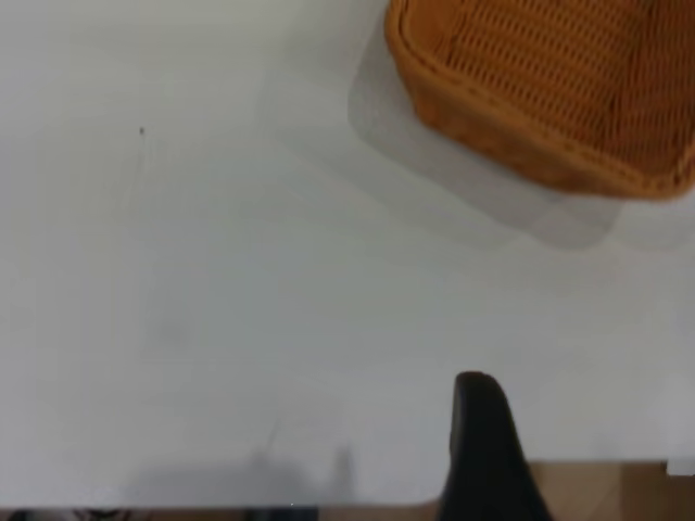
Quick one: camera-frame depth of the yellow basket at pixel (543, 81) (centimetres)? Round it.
48 cm

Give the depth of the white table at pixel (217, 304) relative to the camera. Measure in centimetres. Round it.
41 cm

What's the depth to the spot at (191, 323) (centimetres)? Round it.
41 cm

